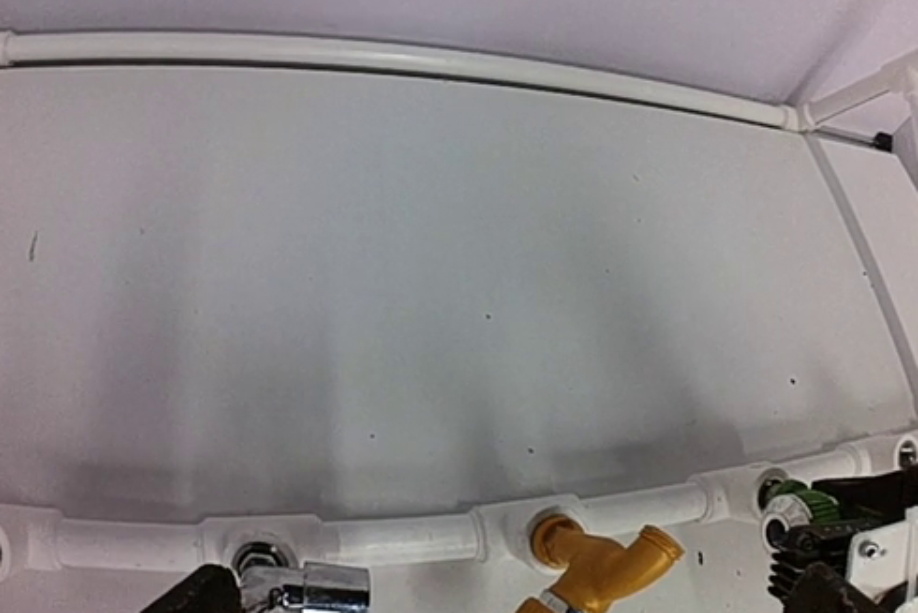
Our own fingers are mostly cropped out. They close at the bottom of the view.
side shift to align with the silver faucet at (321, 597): Left by 8.4cm
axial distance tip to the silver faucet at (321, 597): 9.4cm
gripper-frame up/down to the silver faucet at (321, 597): Down by 13.4cm
